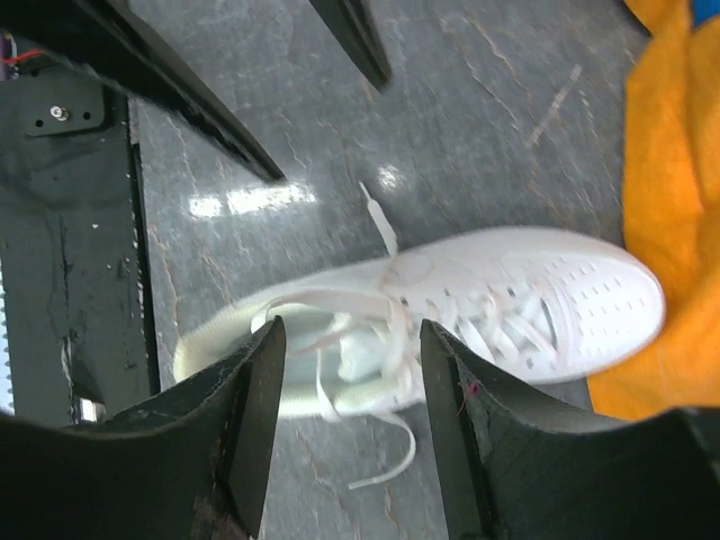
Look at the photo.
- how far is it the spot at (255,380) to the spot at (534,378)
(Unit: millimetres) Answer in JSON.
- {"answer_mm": 195}
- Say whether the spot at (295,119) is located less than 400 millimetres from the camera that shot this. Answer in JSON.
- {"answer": true}
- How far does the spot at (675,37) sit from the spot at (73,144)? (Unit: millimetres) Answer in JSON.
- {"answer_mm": 425}
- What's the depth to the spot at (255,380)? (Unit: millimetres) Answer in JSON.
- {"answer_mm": 103}
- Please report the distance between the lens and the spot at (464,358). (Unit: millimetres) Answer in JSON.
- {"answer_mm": 107}
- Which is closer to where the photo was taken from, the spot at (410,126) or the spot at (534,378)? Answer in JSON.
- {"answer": "spot at (534,378)"}
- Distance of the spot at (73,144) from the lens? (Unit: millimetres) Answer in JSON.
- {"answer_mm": 344}
